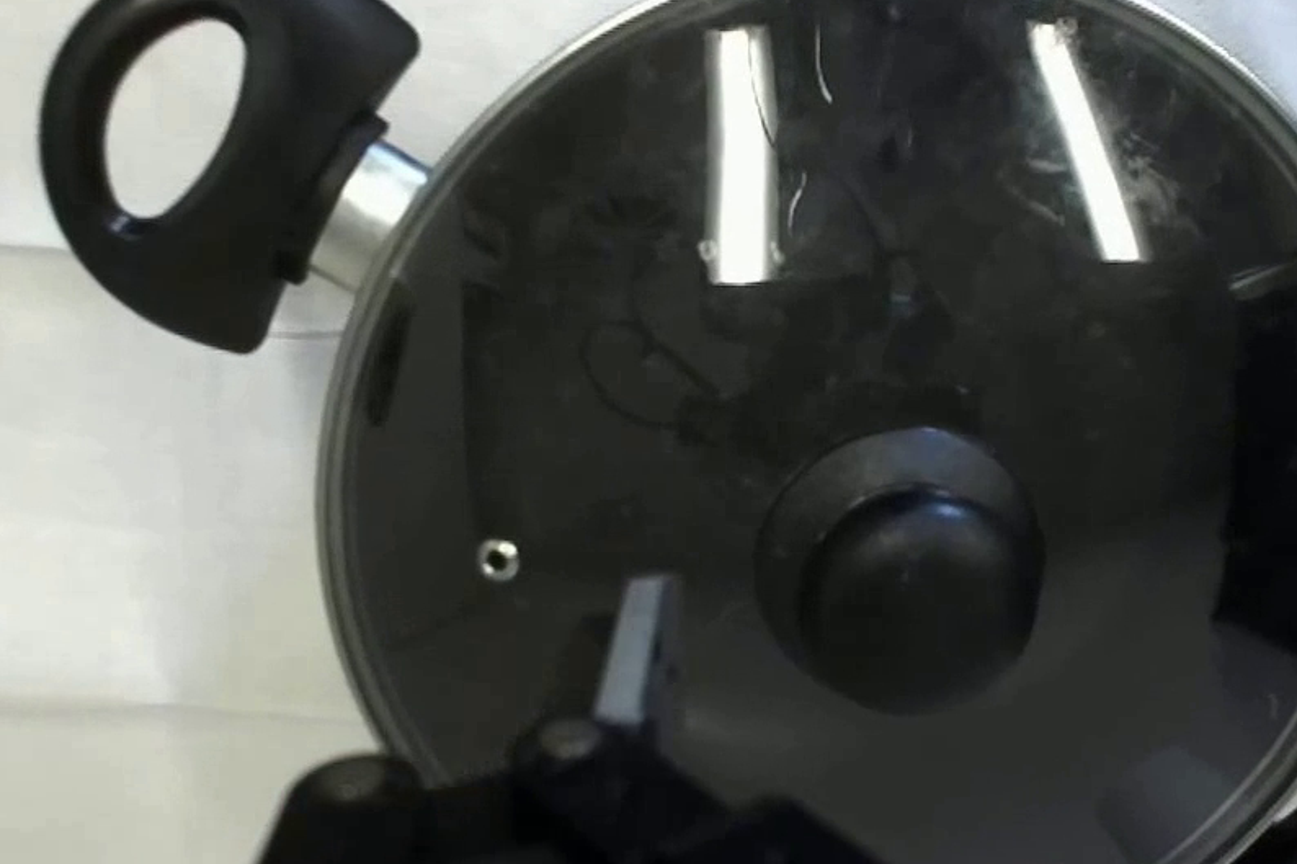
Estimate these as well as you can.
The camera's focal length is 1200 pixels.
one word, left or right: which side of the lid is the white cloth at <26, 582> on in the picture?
left

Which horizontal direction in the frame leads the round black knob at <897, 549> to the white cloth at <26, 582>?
left

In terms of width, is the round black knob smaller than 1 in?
No.

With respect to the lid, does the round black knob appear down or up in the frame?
down

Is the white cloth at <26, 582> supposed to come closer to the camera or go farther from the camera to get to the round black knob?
closer

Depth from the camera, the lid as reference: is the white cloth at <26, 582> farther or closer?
farther

